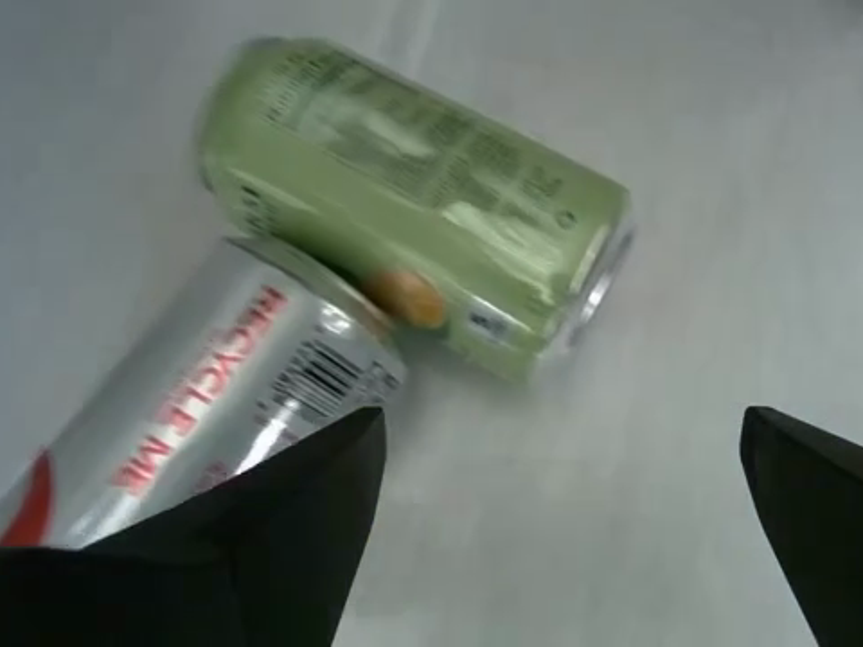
[request] Is the green can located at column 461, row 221 within a radius of 1.8 inches around the gripper fingertips?
[reply] Nope.
[request] Is the red canned beverage to your left, gripper-wise?
[reply] Yep.
[request] Tell me the distance from the viewpoint to the red canned beverage.
[reply] 5.2 inches.
